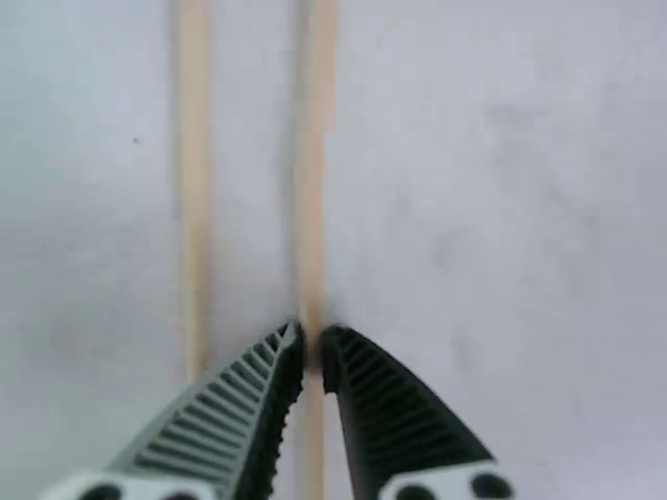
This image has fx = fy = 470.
the spot at pixel column 538, row 451 vs the spot at pixel column 28, row 89 closest:
the spot at pixel column 28, row 89
the spot at pixel column 228, row 355 depth value:
13.6 centimetres
the spot at pixel column 189, row 304 / the spot at pixel column 538, row 451 distance:
12.1 centimetres
depth of the spot at pixel column 84, row 265:
12.4 centimetres
range to the spot at pixel column 275, row 39:
10.5 centimetres
the spot at pixel column 189, row 304 depth estimate:
13.0 centimetres
